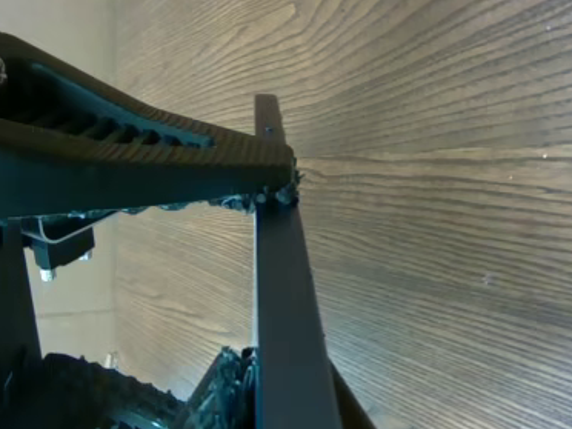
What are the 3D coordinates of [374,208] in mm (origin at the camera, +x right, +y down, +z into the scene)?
(57, -4, 324)

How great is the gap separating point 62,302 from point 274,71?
21.46 inches

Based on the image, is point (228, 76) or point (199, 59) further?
point (199, 59)

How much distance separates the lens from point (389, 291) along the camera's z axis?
1.039ft

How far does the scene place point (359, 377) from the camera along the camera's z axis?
34.3 centimetres

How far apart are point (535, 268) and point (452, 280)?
0.049 metres

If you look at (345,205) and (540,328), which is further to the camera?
(345,205)

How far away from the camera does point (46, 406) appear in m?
0.139

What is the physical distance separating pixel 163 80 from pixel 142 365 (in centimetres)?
39.2

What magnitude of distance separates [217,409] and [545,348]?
21.5cm

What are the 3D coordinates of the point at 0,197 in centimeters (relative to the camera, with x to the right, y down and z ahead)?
(-4.2, -0.3, 7.3)

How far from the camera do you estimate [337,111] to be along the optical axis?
1.151 feet

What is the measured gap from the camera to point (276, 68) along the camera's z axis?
0.412 meters

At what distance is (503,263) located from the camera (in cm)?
25.1

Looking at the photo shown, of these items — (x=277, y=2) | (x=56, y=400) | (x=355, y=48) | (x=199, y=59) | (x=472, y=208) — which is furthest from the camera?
(x=199, y=59)

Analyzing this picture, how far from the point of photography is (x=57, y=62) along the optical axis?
0.355ft

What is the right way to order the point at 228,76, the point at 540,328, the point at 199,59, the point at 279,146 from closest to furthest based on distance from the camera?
the point at 279,146, the point at 540,328, the point at 228,76, the point at 199,59

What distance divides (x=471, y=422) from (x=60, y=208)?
262mm

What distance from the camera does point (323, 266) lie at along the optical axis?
0.371 metres

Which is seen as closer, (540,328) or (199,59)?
(540,328)

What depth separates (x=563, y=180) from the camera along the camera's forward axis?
22.5cm

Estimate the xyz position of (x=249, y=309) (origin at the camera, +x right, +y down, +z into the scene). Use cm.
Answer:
(-3.3, 8.7, 45.9)
